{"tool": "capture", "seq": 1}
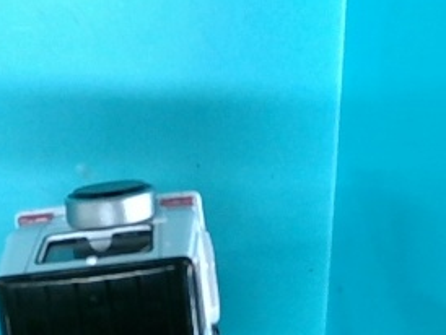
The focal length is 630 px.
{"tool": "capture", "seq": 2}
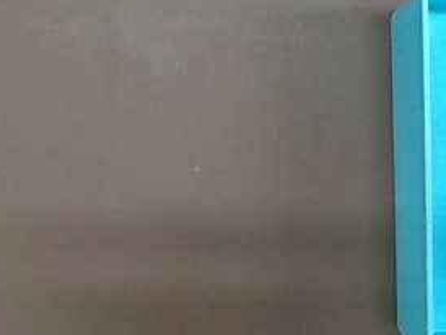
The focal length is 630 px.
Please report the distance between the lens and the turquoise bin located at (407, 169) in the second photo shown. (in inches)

Approximately 21.4 in.

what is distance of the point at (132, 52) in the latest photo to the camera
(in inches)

Approximately 22.1 in.

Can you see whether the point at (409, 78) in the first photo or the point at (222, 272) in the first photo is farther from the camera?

The point at (222, 272) in the first photo.

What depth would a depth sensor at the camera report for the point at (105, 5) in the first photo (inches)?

Approximately 9.4 in.

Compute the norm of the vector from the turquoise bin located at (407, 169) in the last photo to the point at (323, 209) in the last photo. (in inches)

Approximately 3.3 in.

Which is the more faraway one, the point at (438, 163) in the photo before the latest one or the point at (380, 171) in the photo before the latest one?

The point at (380, 171) in the photo before the latest one.

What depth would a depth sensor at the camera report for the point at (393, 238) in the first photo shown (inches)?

Approximately 9.7 in.

